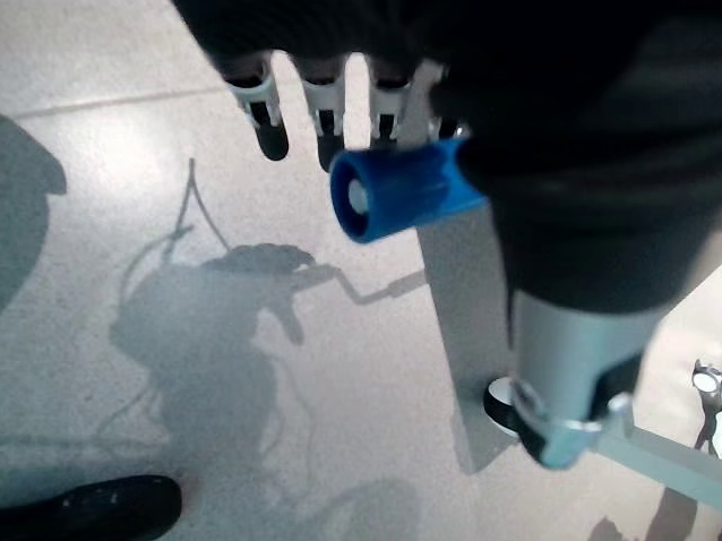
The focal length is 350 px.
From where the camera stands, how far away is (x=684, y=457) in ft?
1.350

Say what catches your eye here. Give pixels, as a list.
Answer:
- blue handle (394, 194)

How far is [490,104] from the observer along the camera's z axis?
7.5 centimetres

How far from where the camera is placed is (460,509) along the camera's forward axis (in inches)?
22.67

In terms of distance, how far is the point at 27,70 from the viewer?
1.160 ft

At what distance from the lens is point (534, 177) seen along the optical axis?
7.4cm

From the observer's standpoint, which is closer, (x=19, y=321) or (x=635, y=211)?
(x=635, y=211)

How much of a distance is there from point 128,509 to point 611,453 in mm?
594

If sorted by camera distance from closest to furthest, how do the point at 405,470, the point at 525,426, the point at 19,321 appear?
the point at 525,426 → the point at 19,321 → the point at 405,470

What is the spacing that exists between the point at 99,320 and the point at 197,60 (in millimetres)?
309

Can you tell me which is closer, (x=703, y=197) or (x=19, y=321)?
(x=703, y=197)

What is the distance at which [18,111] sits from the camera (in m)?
0.350

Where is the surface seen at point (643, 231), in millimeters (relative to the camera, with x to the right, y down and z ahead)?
(58, -8, 72)

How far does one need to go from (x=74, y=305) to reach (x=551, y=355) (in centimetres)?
43.4

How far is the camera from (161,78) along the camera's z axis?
0.405m

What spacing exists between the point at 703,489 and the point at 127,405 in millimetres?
665

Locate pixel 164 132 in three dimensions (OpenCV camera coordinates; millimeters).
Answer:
(-218, -152, 404)

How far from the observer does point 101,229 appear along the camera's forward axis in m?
0.375
